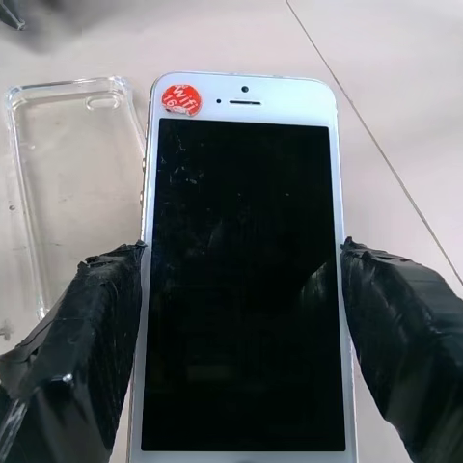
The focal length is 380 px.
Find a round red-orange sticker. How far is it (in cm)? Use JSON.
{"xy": [180, 98], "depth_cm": 11.8}
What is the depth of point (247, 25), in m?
0.221
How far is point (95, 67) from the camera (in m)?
0.187
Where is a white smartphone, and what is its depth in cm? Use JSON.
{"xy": [242, 378], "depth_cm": 9.1}
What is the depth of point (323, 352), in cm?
9.4
